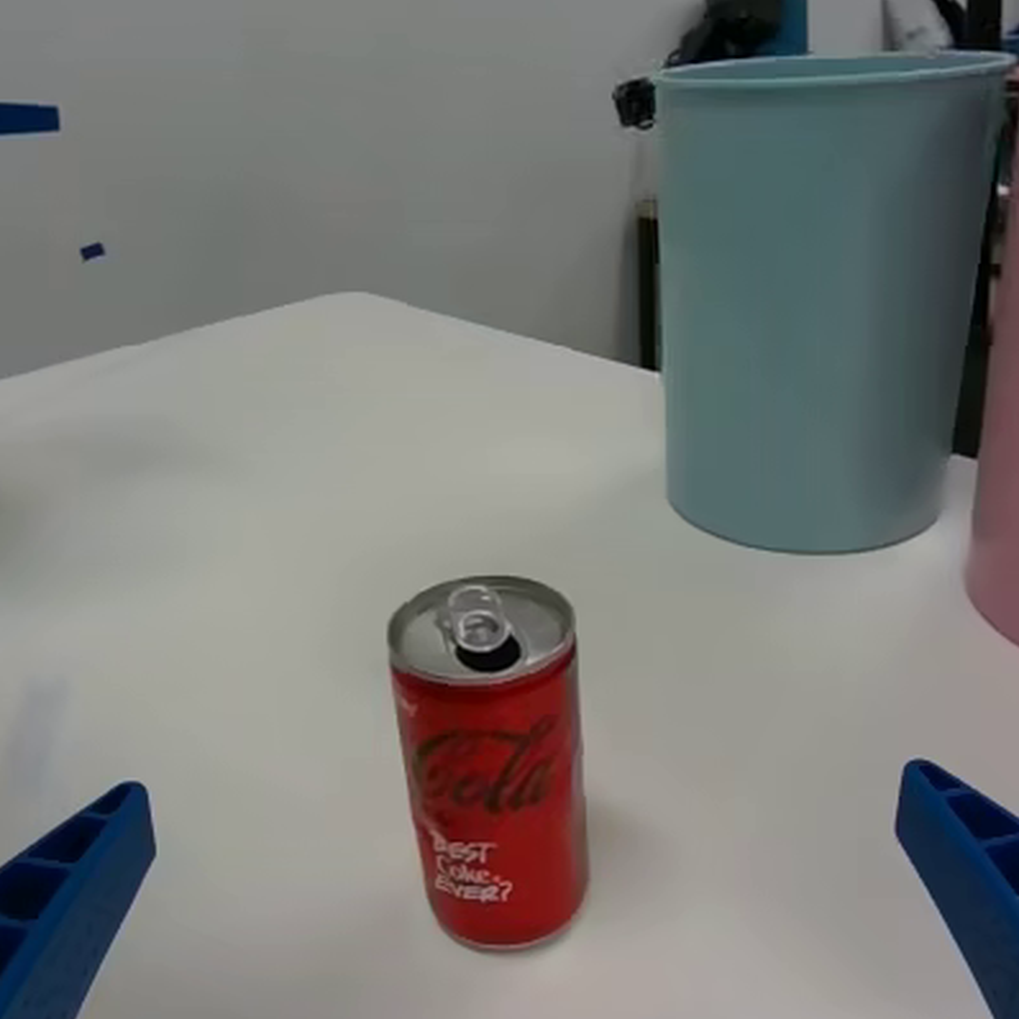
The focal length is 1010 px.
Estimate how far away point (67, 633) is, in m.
0.476
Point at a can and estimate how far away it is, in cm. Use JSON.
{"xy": [492, 759], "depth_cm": 26.4}
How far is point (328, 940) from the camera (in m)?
0.307
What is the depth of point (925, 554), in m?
0.493
